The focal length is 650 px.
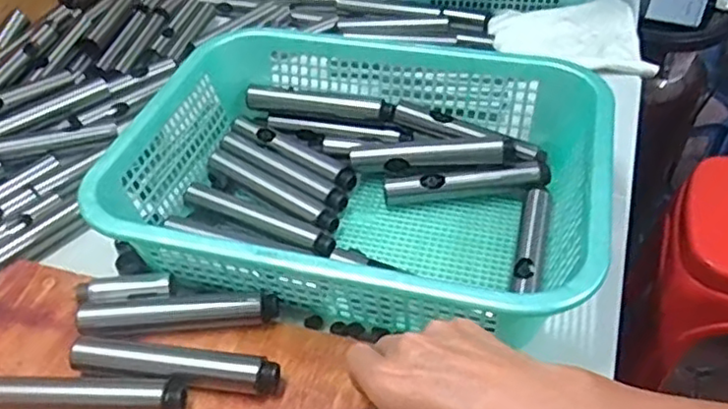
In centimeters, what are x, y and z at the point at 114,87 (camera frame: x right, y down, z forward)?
(-27.8, -13.1, 72.2)

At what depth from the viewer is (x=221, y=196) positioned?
0.600 m

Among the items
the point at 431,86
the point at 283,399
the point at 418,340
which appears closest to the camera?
the point at 418,340

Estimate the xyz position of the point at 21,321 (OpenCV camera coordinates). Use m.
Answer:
(-0.275, 0.094, 0.510)

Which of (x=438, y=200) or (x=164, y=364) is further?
(x=438, y=200)

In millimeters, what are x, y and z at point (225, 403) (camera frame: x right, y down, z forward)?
(-97, 140, 449)

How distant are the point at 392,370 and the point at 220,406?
5.88 inches

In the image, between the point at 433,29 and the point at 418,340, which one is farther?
the point at 433,29

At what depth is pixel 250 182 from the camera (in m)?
0.611

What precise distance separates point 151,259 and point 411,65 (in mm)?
307

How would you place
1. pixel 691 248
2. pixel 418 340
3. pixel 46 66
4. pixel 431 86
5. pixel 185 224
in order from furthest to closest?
pixel 691 248 → pixel 46 66 → pixel 431 86 → pixel 185 224 → pixel 418 340

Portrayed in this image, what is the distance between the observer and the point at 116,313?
48.5cm

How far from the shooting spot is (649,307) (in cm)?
111.7

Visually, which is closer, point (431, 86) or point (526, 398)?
point (526, 398)

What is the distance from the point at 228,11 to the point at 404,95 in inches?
14.76

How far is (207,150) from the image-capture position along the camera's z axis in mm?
636

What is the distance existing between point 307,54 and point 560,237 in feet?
1.030

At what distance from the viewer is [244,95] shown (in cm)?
67.0

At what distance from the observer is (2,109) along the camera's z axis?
66.3 centimetres

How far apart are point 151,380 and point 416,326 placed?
0.632ft

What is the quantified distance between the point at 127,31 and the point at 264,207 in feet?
1.251

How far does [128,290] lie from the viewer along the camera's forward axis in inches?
19.80

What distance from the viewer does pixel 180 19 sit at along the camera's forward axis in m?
0.853
